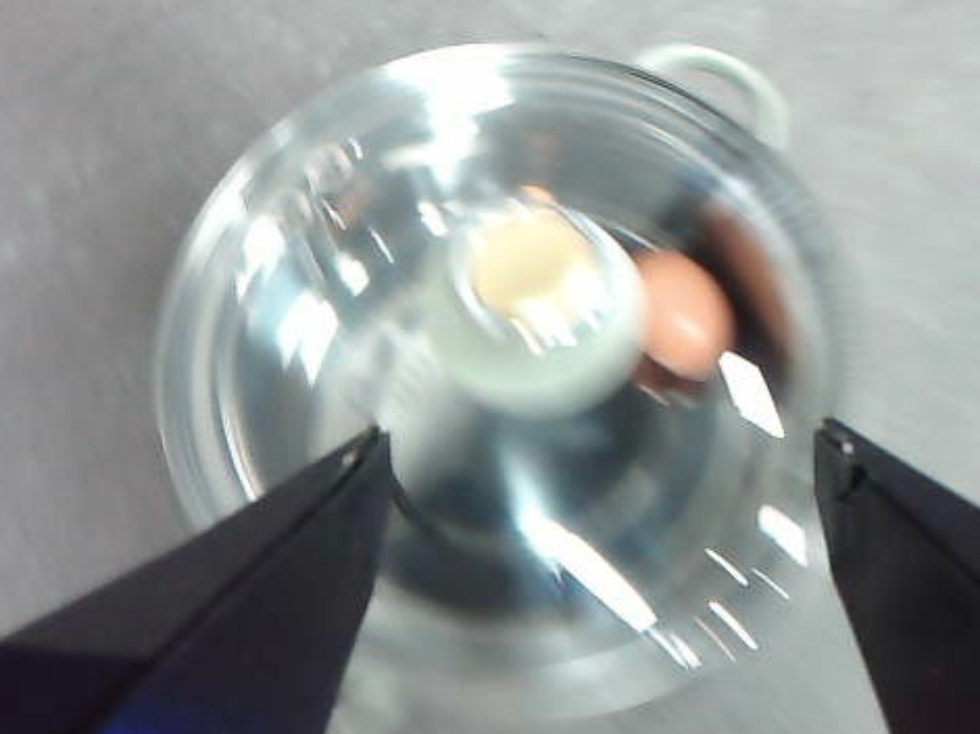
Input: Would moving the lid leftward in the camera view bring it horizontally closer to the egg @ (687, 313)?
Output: No
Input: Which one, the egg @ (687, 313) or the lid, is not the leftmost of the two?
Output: The egg
